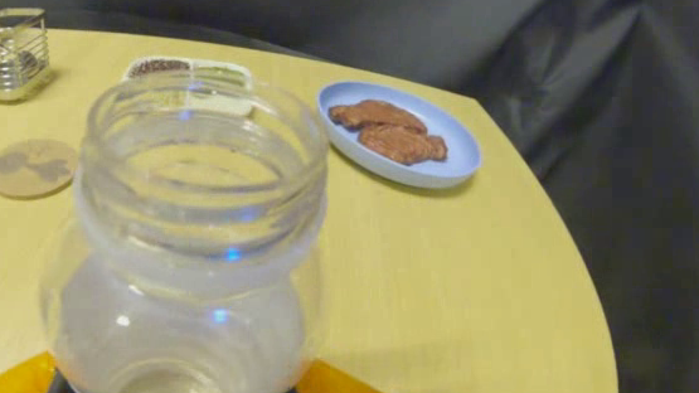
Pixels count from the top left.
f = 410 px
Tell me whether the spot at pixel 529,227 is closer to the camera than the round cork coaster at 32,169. no
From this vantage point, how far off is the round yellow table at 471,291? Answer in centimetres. The camera is 32.5 centimetres from the round yellow table at 471,291.
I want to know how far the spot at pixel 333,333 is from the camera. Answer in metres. Roughly 0.254 metres from the viewpoint.
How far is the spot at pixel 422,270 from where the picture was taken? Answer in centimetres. I'd estimate 32.8 centimetres.
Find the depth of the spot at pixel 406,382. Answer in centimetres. Close to 24.2 centimetres.
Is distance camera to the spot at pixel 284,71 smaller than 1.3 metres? yes
